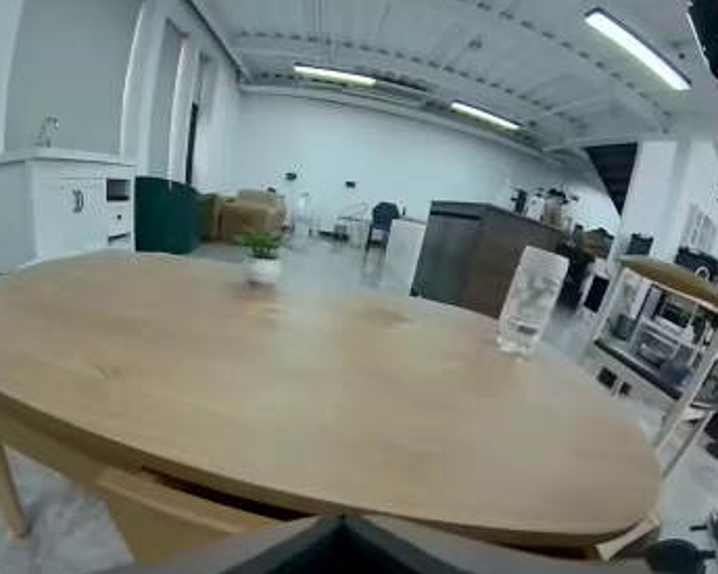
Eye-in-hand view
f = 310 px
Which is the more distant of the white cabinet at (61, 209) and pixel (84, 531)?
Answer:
The white cabinet at (61, 209), it's more distant.
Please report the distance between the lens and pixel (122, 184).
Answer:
Depth: 184.2 cm.
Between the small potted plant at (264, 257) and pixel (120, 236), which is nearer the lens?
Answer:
The small potted plant at (264, 257) is nearer the lens.
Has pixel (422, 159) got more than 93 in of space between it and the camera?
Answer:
Yes.
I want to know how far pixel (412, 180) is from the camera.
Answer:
I'd say 533.8 cm.
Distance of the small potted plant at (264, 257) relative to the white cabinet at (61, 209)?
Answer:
~161.7 cm
